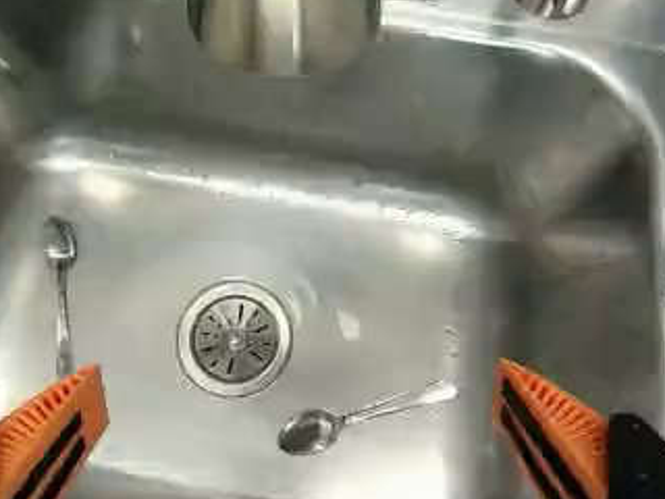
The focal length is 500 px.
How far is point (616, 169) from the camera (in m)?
0.343
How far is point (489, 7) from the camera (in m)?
0.337
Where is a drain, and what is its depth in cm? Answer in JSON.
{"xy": [231, 325], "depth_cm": 49.5}
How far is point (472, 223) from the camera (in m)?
0.493
